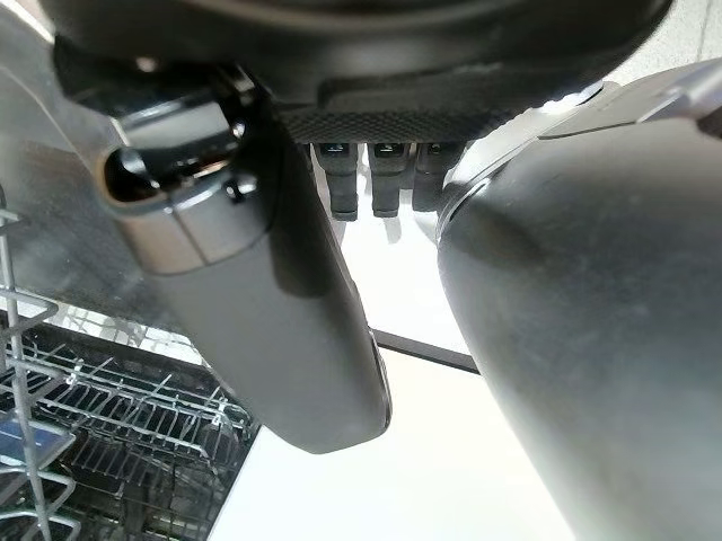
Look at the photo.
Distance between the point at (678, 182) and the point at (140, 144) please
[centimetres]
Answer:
Approximately 10.4 centimetres
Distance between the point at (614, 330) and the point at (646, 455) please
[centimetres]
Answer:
Approximately 2.3 centimetres
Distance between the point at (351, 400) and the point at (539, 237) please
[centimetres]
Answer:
Approximately 6.8 centimetres
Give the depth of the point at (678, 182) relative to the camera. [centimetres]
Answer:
Approximately 7.4 centimetres
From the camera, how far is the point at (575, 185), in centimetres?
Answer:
Approximately 9.5 centimetres
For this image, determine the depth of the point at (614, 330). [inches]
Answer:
Approximately 2.7 inches
